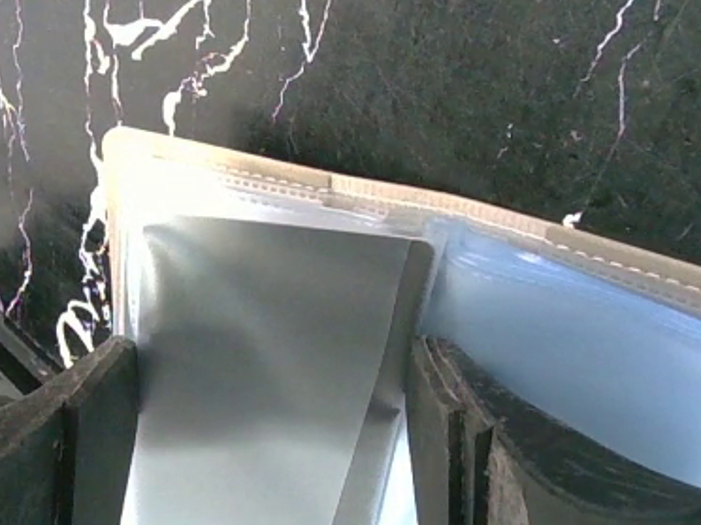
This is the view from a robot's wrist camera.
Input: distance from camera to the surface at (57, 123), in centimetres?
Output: 21.5 cm.
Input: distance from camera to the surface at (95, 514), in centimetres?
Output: 10.6 cm.
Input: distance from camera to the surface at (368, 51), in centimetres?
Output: 14.4 cm.
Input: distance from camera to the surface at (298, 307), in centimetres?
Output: 14.2 cm.
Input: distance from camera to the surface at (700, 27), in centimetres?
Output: 10.9 cm.
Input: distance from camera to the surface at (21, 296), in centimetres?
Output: 26.2 cm.
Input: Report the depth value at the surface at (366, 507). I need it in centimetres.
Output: 16.1 cm.
